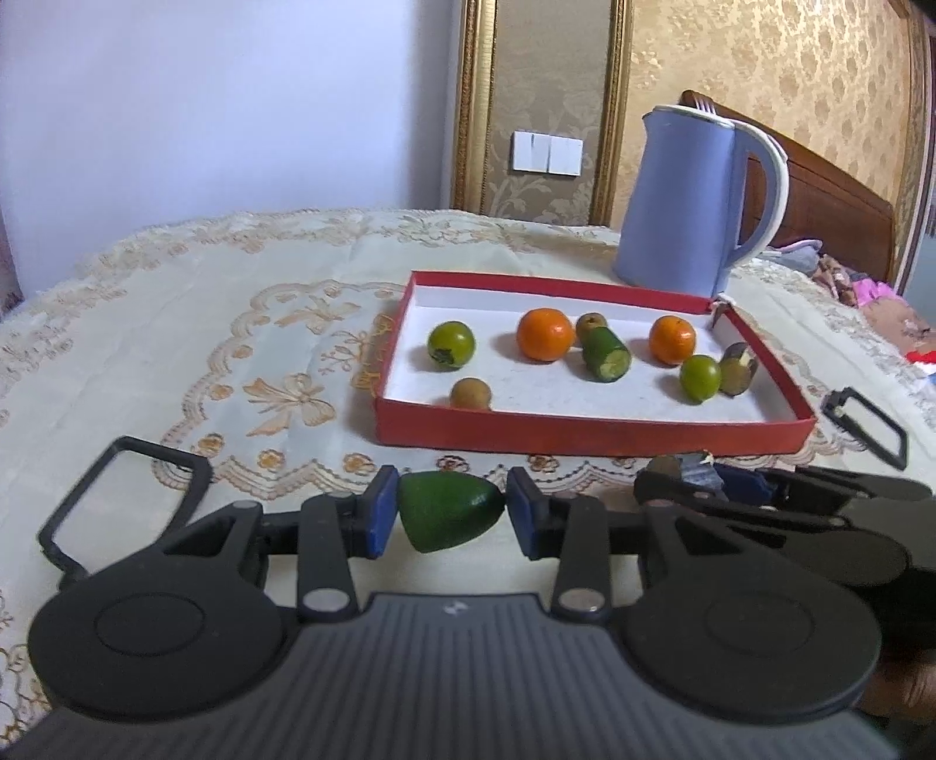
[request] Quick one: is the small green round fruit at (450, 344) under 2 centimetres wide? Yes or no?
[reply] No.
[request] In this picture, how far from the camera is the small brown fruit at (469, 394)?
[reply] 26.2 centimetres.
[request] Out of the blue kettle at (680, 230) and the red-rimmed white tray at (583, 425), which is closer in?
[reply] The red-rimmed white tray.
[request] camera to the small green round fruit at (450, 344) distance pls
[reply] 30.4 centimetres.
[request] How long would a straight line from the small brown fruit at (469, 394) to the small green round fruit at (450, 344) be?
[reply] 5.4 centimetres.
